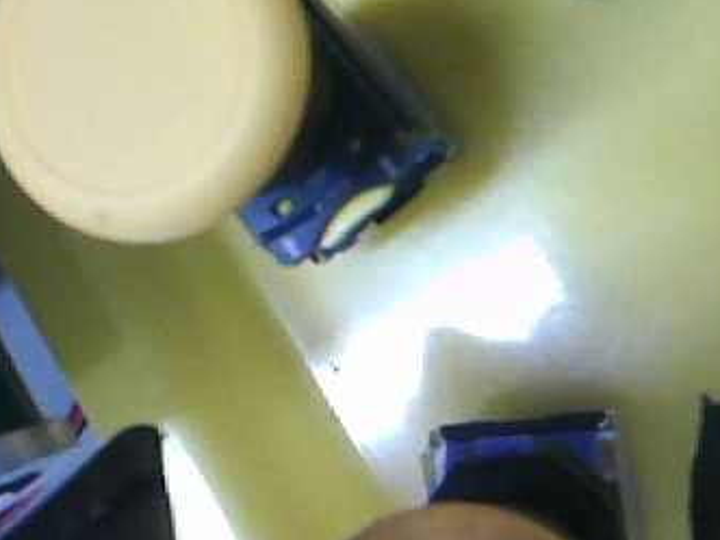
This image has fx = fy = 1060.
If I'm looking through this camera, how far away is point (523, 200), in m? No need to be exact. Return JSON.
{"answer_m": 0.18}
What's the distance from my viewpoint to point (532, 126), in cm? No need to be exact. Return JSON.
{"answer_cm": 18}
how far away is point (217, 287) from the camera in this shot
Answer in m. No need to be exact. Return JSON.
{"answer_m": 0.19}
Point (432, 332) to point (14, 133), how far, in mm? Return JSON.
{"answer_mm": 85}
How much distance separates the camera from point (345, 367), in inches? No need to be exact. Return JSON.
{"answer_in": 7}
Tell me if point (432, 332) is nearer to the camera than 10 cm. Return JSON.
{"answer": false}
